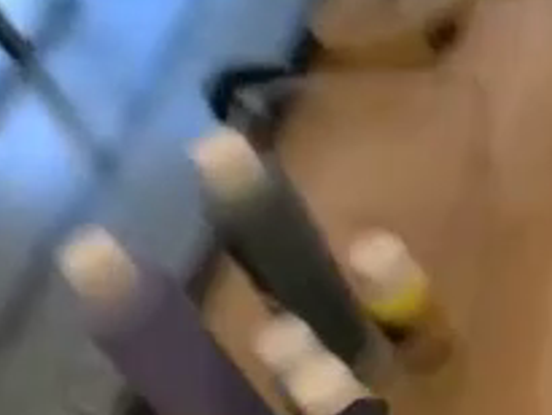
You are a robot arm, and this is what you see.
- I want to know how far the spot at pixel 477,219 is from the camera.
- Approx. 565 mm.
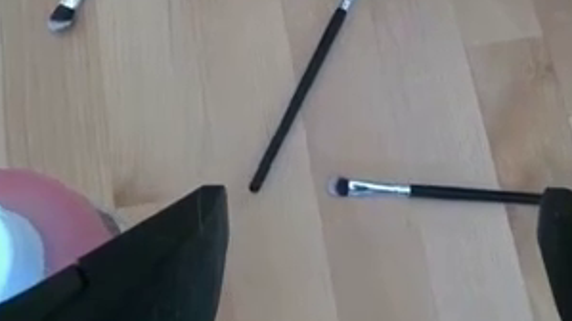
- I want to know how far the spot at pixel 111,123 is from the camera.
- Approx. 307 mm.
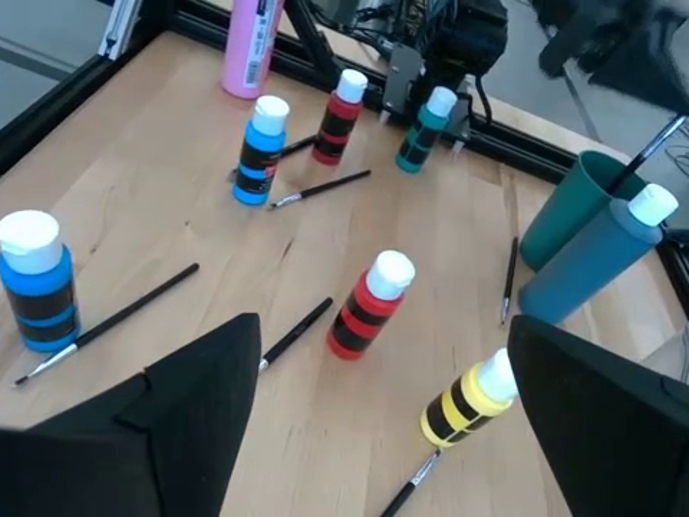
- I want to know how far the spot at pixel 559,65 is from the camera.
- Approx. 350 mm.
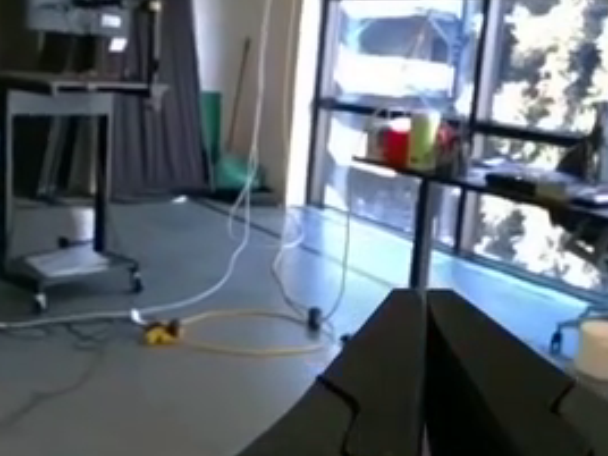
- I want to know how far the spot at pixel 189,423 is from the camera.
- Approx. 2305 mm.
